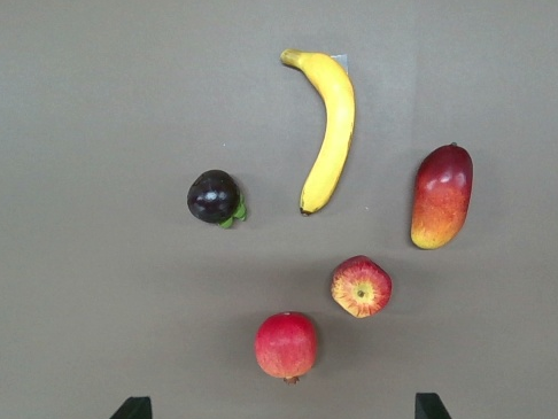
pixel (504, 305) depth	532 mm.
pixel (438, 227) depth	483 mm.
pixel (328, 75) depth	499 mm.
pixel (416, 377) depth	556 mm.
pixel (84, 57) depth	566 mm.
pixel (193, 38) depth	547 mm.
